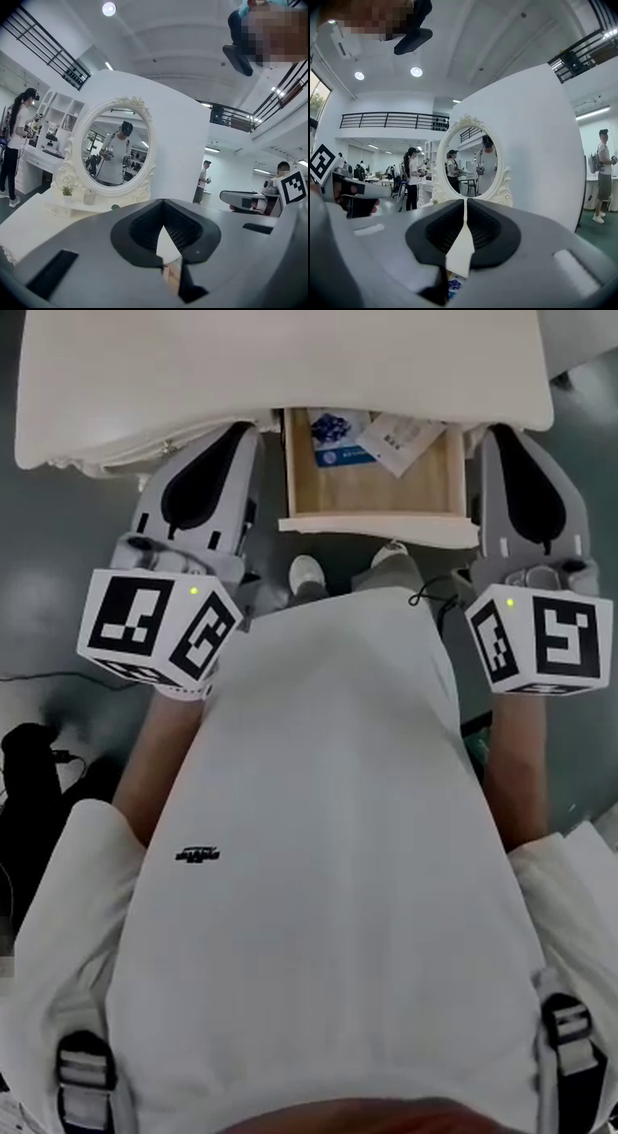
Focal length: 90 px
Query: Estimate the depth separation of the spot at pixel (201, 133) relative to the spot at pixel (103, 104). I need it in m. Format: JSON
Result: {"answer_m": 0.45}
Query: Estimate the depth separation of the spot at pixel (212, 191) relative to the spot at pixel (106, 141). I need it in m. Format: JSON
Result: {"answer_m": 2.35}
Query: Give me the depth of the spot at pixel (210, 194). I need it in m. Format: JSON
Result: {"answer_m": 2.79}
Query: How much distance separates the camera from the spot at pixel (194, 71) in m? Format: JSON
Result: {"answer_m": 2.61}
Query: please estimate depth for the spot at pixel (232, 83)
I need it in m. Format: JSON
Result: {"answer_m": 2.17}
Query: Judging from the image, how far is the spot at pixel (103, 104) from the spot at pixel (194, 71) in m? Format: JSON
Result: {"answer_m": 4.04}
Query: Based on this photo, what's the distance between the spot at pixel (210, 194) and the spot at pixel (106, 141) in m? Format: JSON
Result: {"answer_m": 3.59}
